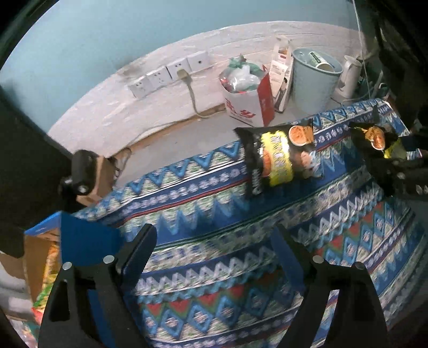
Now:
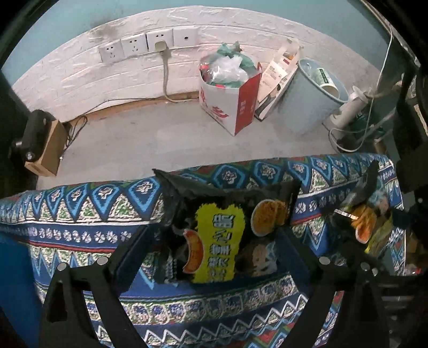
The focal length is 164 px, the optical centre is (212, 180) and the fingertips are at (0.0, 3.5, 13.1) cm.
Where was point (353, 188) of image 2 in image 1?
[353, 121]
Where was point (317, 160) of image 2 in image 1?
[322, 112]
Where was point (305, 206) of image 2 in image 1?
[323, 137]
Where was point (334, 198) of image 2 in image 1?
[340, 129]
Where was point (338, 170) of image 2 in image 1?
[337, 114]
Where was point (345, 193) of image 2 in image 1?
[347, 125]
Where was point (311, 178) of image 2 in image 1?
[320, 121]
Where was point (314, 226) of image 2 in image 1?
[335, 149]
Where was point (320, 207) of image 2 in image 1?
[334, 136]
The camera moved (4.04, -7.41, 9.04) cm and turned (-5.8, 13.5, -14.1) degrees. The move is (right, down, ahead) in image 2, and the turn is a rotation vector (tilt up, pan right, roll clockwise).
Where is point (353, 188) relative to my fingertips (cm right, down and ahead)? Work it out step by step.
Same point in image 1: (353, 121)
Lens distortion: too large to triangulate
Estimated depth ≈ 14.2 cm
Right of the camera ≈ 16.8 cm
Down from the camera ≈ 0.9 cm
Offset = (right, down, depth) − fingertips = (16.8, 0.9, 14.2) − (0.0, 3.5, 13.1) = (16.8, -2.6, 1.1) cm
Would the fingertips close on that exact spot? no
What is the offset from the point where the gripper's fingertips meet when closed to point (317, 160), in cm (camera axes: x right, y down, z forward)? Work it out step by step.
Same point in image 1: (322, 112)
Lens distortion: too large to triangulate
Estimated depth ≈ 15.7 cm
Right of the camera ≈ 11.8 cm
Down from the camera ≈ -2.2 cm
Offset = (right, down, depth) − fingertips = (11.8, -2.2, 15.7) − (0.0, 3.5, 13.1) = (11.8, -5.7, 2.6) cm
Would the fingertips close on that exact spot? no
